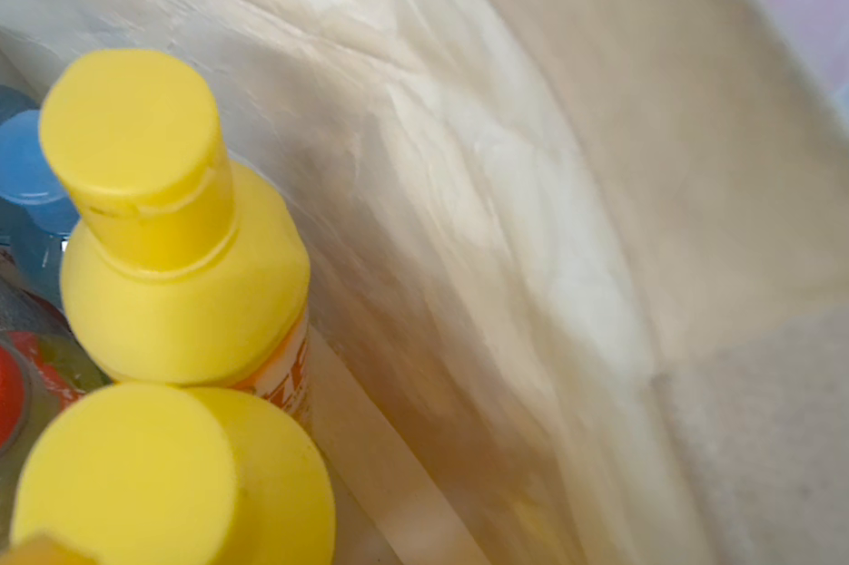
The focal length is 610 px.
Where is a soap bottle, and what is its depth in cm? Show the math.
Location: (187, 271)
Opposite edges: (65, 256), (293, 224)
Size in the image = sqrt((293 - 65)^2 + (256 - 224)^2) = 230 px
True size: about 5.0 cm
Distance = focal length * true size / size in the image = 610 * 5.0 / 230 = 13.3 cm
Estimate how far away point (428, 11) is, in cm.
9.8
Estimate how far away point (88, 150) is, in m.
0.10
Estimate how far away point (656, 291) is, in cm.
8.3
